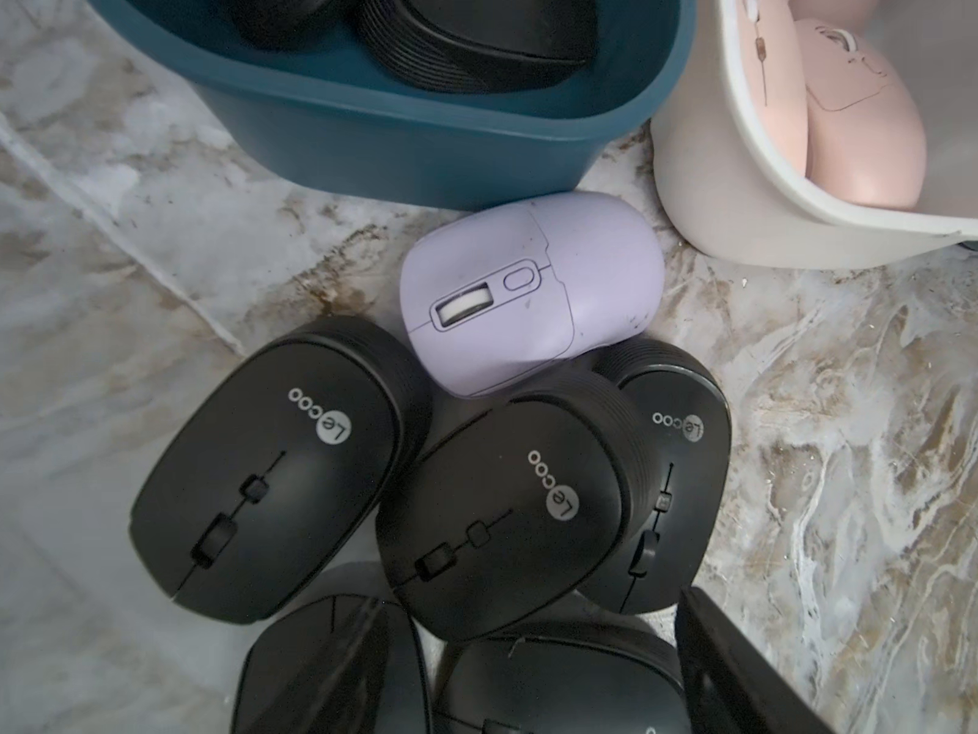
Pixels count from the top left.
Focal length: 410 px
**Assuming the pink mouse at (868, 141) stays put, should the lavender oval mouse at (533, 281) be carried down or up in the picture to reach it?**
up

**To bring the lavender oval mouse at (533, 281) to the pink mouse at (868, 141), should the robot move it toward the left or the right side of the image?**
right

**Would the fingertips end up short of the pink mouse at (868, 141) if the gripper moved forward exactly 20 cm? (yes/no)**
no

